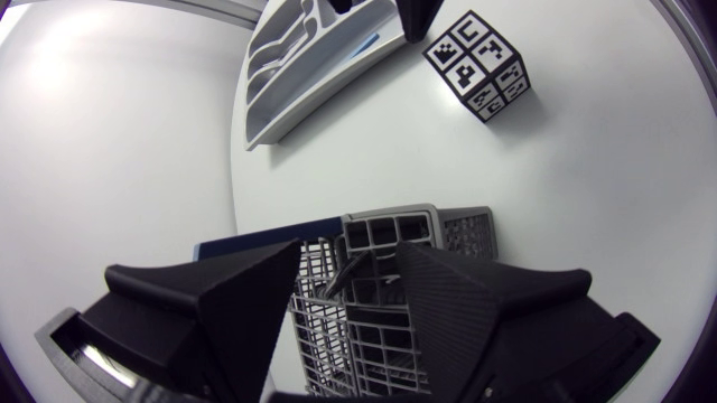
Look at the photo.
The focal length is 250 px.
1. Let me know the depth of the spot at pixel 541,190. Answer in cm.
16.4 centimeters
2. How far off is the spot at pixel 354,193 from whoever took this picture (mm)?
317 millimeters
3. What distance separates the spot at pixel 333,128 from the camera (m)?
0.353 meters
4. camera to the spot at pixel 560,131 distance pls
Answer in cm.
15.1 centimeters
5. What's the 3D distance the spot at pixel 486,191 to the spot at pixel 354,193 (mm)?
163 millimeters
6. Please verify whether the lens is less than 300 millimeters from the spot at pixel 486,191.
yes
